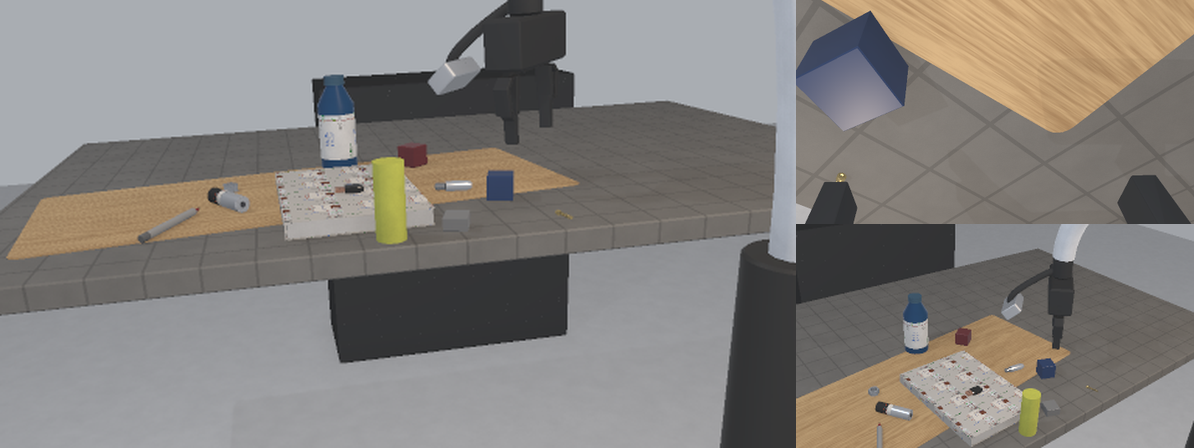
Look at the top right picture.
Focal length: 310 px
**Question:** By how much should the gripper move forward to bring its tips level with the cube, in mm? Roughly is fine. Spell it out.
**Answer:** thirty-seven millimetres

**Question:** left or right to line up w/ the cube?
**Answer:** left

